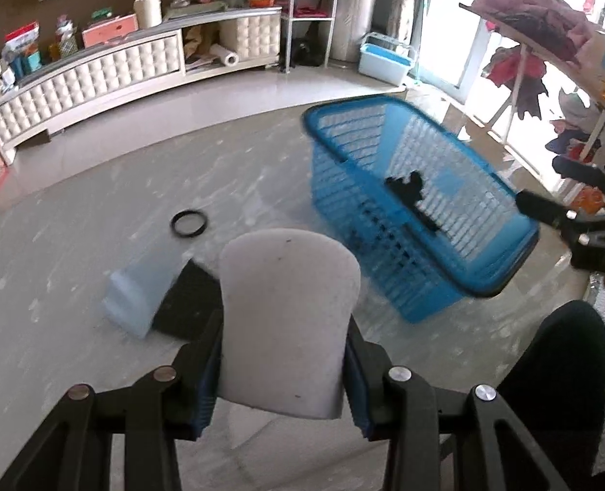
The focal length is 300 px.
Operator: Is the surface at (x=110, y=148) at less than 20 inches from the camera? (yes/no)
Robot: no
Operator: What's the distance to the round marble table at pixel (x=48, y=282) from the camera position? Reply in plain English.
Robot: The round marble table at pixel (x=48, y=282) sits 10.7 inches from the camera.
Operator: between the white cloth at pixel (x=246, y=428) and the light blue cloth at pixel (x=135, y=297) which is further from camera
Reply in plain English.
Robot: Out of the white cloth at pixel (x=246, y=428) and the light blue cloth at pixel (x=135, y=297), the one further from the camera is the light blue cloth.
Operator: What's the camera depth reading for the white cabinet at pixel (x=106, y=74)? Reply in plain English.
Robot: The depth at the white cabinet at pixel (x=106, y=74) is 39.2 inches.
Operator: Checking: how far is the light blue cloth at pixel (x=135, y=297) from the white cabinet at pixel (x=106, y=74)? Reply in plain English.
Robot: The actual distance between the light blue cloth at pixel (x=135, y=297) and the white cabinet at pixel (x=106, y=74) is close to 52.6 inches.
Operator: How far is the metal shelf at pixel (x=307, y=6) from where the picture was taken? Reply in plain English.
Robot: The metal shelf at pixel (x=307, y=6) is at a depth of 52.9 inches.
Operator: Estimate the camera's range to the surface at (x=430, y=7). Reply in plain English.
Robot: The camera is separated from the surface at (x=430, y=7) by 53.4 inches.
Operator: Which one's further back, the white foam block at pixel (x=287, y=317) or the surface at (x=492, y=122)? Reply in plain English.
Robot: Measured from the camera, the farther of the white foam block at pixel (x=287, y=317) and the surface at (x=492, y=122) is the surface at (x=492, y=122).
